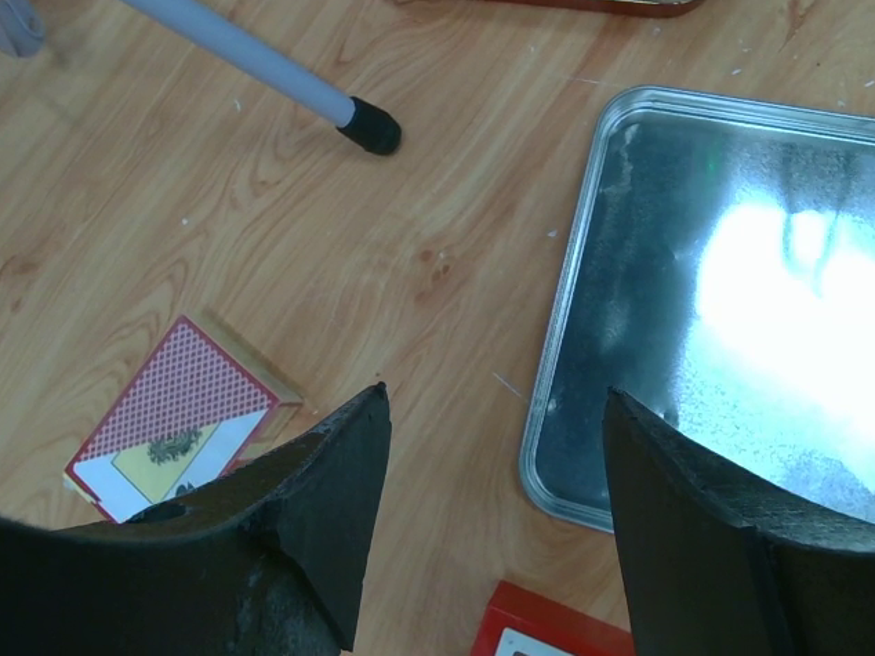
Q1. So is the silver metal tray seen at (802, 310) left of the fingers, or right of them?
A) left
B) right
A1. B) right

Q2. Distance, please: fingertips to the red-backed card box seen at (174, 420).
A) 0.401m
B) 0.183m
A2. B) 0.183m

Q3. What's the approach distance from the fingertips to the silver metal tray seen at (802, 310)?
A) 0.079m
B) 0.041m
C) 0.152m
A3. A) 0.079m

